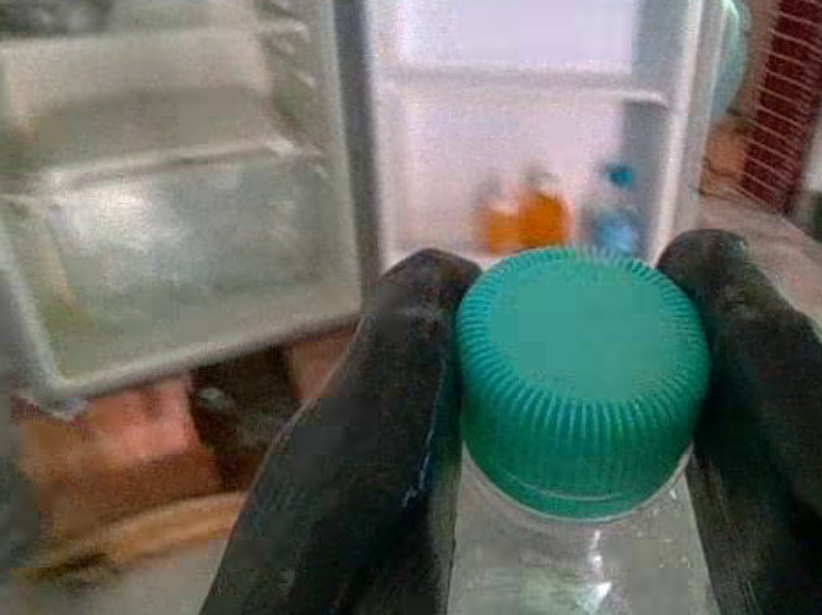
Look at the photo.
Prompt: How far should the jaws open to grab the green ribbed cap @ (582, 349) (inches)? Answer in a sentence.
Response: Edge to edge, the green ribbed cap @ (582, 349) spans 1.0 inches.

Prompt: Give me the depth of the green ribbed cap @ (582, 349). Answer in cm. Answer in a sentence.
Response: The estimated depth of the green ribbed cap @ (582, 349) from the camera is 8.1 centimeters.

